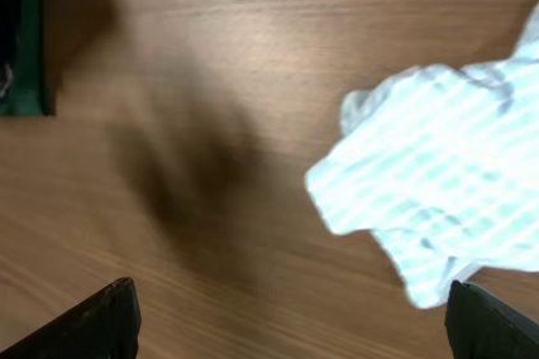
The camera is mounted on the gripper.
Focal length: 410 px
Left or right: which way must the jaws travel to line up with the striped cloth at <521, 163>? Return JSON.
Answer:
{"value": "right"}
How far forward until the jaws are level with the striped cloth at <521, 163>? I need it in meters. Return JSON.
Answer:
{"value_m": 0.116}
